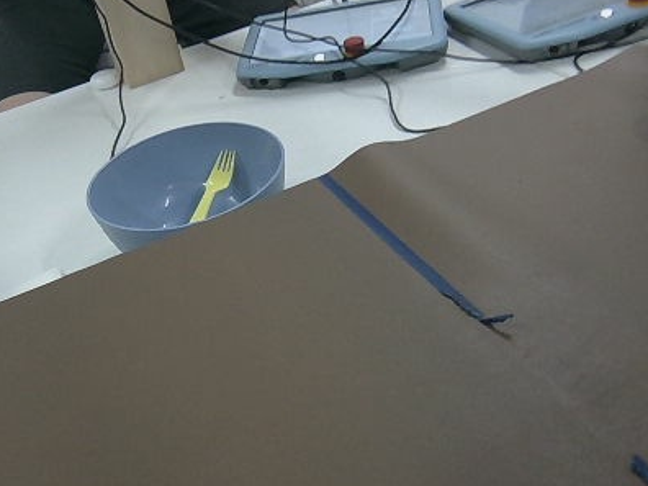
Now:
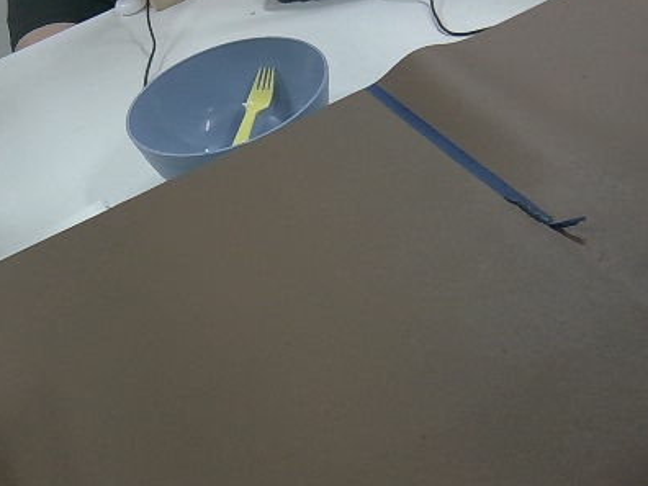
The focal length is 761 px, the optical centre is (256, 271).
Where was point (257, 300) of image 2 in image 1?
[198, 377]
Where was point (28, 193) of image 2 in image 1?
out of view
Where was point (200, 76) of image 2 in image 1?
[163, 154]
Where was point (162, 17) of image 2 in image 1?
[135, 94]
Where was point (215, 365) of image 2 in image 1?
[150, 440]
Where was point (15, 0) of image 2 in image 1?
out of view
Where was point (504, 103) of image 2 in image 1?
[446, 201]
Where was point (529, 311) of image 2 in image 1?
[456, 402]
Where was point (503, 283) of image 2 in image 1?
[433, 374]
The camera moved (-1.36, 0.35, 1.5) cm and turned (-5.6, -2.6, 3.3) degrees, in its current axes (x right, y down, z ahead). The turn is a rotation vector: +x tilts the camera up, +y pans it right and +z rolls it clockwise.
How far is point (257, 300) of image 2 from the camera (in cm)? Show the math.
In image 1: (198, 377)
Lens distortion: small
Without the rotation = (198, 377) rotated by (5.6, 2.6, -3.3) degrees = (237, 304)
Shift in x = 237 − 257 = -20 px
Pixels from centre = 237 − 256 = -19 px
Depth = (focal length × move right − pixels from centre × move ahead) ÷ shift = (761 × (-1.36) − (-19) × 1.5) ÷ (-20) = (-1034.96 − (-28.5)) ÷ (-20) = -1006.46 ÷ (-20) = 50.3 cm
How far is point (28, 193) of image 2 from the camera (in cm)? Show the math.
In image 1: out of view, so can't triangulate
Depth ≈ 86.1 cm
